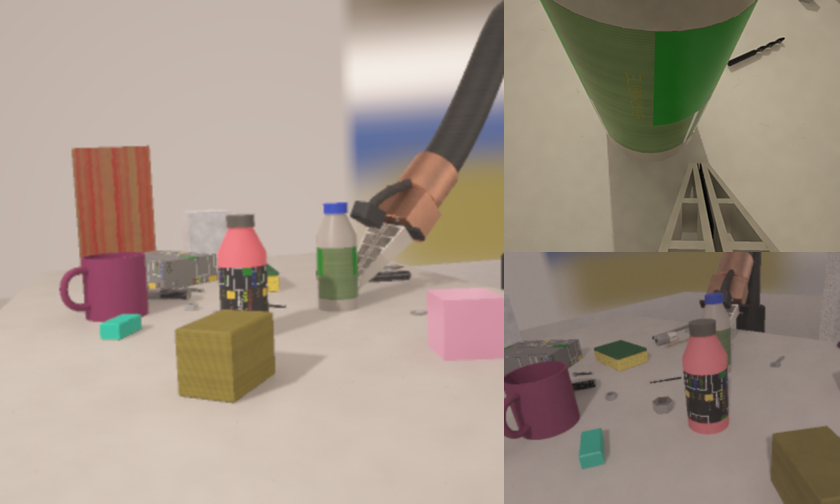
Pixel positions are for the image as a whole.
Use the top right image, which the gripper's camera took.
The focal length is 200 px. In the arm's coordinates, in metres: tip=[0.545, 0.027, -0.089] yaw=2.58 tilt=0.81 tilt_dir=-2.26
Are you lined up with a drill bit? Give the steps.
Drill bit: pixel (753, 52)
Going straight down, the gripper lands at: (696, 172)
Gap right in the image: about 0.044 m
Gap up in the image: about 0.086 m
Image right, in the arm's axes = (cos(yaw), sin(yaw)) = (cos(2.58), sin(2.58)) = (-0.846, 0.533)
Image up, in the arm's axes = (-sin(yaw), cos(yaw)) = (-0.533, -0.846)
Move = gap right * image right + gap up * image up = 0.044 * (-0.846, 0.533) + 0.086 * (-0.533, -0.846) = (-0.083, -0.049) m
Goal = tip + move = (0.545, 0.027) + (-0.083, -0.049) = (0.462, -0.022) m
Length of the move = sqrt((-0.083)^2 + (-0.049)^2) = 0.096 m
Lined up (within 0.02 m)? 0.096 >= 0.02, so no
